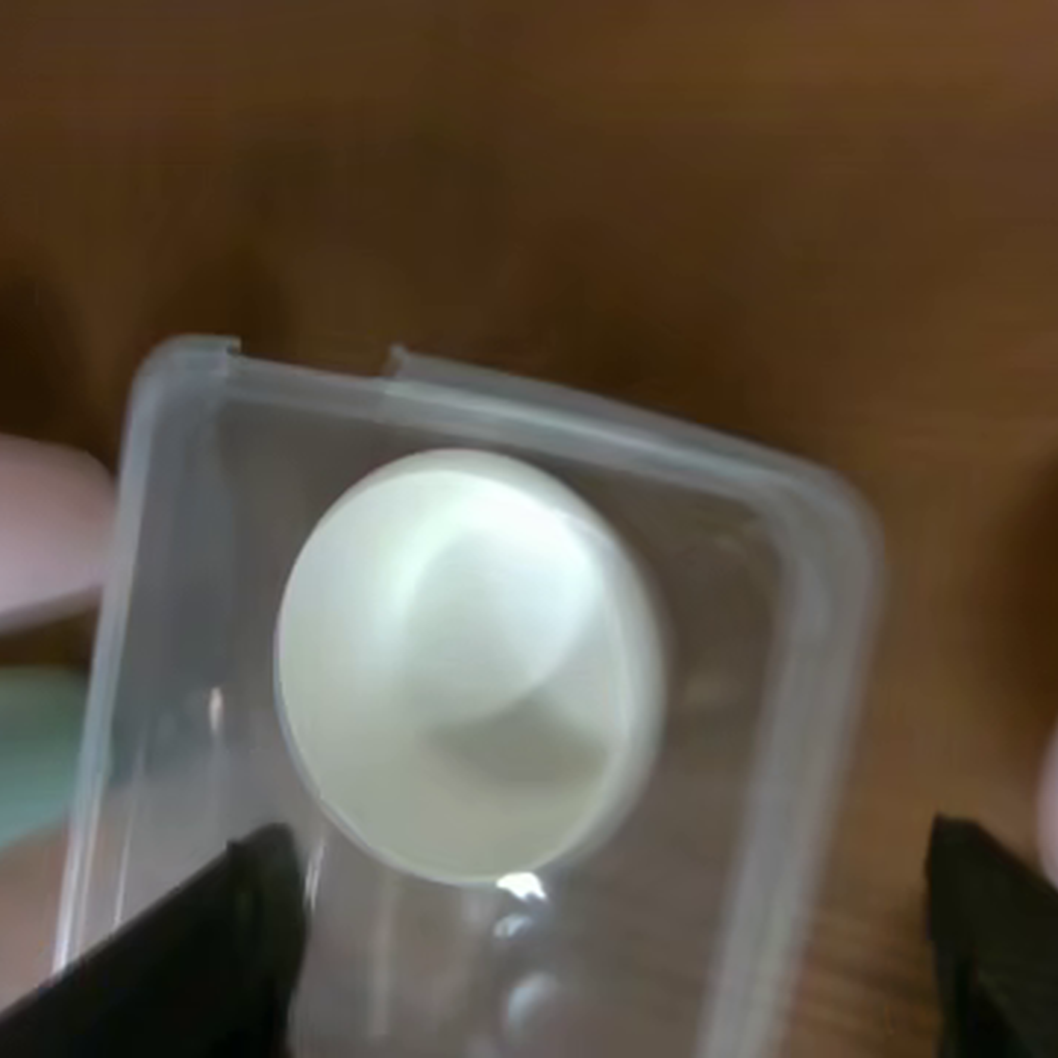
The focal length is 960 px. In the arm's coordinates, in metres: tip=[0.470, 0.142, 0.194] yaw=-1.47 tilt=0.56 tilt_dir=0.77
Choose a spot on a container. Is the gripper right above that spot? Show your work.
Container: pixel (612, 956)
Spot straight below the gripper: (849, 645)
Offset right in the image ~ -0.076 m
Offset up in the image ~ -0.107 m
Image right, in the arm's axes = (cos(yaw), sin(yaw)) = (cos(-1.47), sin(-1.47)) = (0.101, -0.995)
Image up, in the arm's axes = (-sin(yaw), cos(yaw)) = (0.995, 0.101)
Move = offset right * image right + offset up * image up = -0.076 * (0.101, -0.995) + (-0.107) * (0.995, 0.101) = (-0.114, 0.065) m
Target = tip + move = (0.470, 0.142) + (-0.114, 0.065) = (0.356, 0.207) m
Distance to move = sqrt((-0.114)**2 + 0.065**2) = 0.131 m
Lined up (within 0.02 m)? 0.131 >= 0.02, so no
